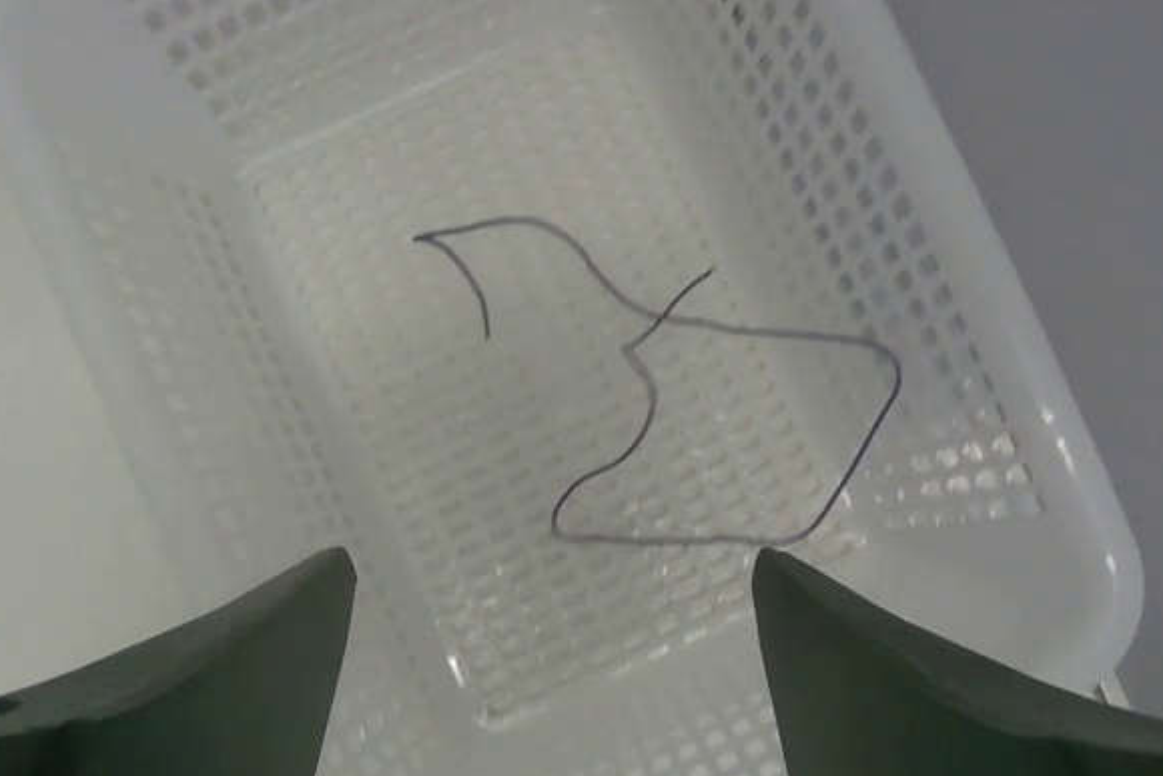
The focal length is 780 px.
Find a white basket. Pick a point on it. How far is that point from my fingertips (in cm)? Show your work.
Where the fingertips would meet: at (548, 574), depth ~ 14.9 cm
White basket: at (554, 750), depth ~ 30.2 cm
Ahead = object depth - fingertip depth = 30.2 - 14.9 = 15.3 cm
Right of the fingertips ~ 0.1 cm
Down from the fingertips ~ 8.7 cm
Straight-line distance = sqrt(ahead**2 + right**2 + down**2) = sqrt(15.3**2 + 0.1**2 + 8.7**2) = 17.6 cm
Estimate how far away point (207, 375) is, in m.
0.273
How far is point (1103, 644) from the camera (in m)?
0.232
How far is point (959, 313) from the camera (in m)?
0.249
